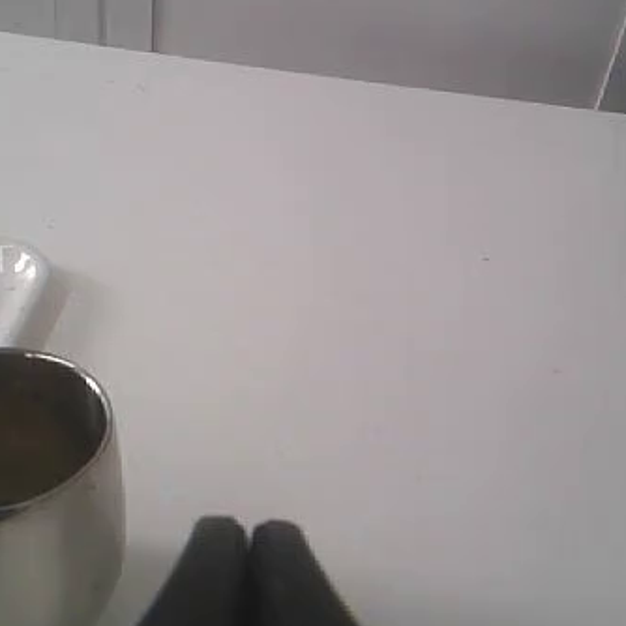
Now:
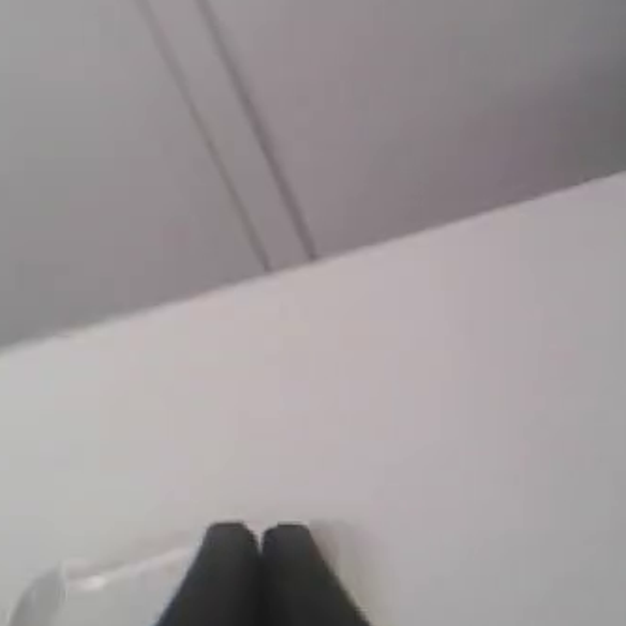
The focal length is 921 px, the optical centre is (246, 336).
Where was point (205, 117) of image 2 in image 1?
out of view
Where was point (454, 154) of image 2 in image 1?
[327, 57]
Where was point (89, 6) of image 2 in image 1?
out of view
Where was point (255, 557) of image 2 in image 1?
on the gripper
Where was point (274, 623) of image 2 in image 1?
on the gripper
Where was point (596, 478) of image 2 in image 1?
[375, 341]
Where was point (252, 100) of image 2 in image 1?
out of view
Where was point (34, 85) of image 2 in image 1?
out of view
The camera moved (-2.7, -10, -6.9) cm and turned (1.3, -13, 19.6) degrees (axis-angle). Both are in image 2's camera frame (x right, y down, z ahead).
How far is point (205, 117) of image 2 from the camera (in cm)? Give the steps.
Match in image 1: out of view, so can't triangulate
Estimated depth ≈ 88.2 cm
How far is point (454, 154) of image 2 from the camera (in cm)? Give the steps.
Match in image 1: (327, 57)
Lens distortion: small
With the camera's turn undone = (327, 57) rotated by (-1.3, 13, -19.6) degrees = (440, 23)
Shift in y = 23 − 154 = -131 px
Pixels from centre = 23 − 336 = -313 px
Depth = (focal length × move down − pixels from centre × move ahead) ÷ shift = (921 × (-10) − (-313) × (-6.9)) ÷ (-131) = (-9210 − 2159.7) ÷ (-131) = -11369.7 ÷ (-131) = 86.8 cm
